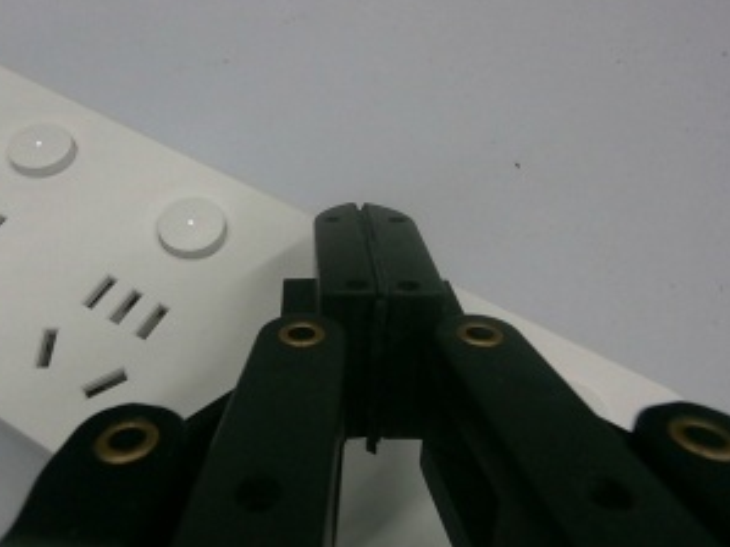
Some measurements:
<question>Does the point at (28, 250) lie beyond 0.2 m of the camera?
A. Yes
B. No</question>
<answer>B</answer>
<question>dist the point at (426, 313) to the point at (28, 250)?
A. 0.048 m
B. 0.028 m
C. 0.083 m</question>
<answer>C</answer>
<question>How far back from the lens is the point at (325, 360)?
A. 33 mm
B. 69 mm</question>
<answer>B</answer>
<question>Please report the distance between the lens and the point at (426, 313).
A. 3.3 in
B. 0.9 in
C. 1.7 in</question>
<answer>A</answer>
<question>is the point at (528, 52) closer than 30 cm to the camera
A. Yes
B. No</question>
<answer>A</answer>
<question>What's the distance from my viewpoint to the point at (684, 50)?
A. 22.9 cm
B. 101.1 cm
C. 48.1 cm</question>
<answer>A</answer>
